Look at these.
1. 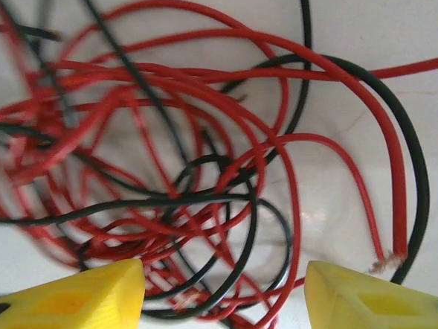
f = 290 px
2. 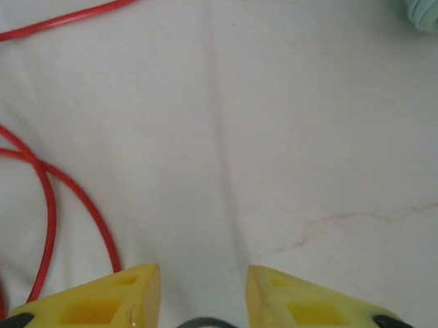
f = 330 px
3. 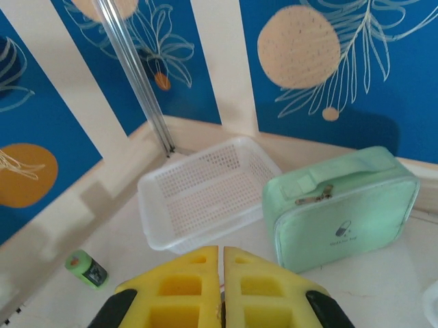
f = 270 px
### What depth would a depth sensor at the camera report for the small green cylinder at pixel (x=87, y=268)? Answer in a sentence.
It's 59.8 cm away.

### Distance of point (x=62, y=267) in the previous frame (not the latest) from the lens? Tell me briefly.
Around 12.1 cm.

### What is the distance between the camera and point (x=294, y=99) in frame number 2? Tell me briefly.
14.0 cm.

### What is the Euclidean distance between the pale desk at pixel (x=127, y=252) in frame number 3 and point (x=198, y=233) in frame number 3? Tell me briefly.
Close to 25.0 cm.

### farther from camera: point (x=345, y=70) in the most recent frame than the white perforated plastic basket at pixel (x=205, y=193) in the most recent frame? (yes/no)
no

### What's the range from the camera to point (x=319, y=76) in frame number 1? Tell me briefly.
10.8 cm from the camera.

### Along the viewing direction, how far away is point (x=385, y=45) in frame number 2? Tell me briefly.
Around 14.9 cm.

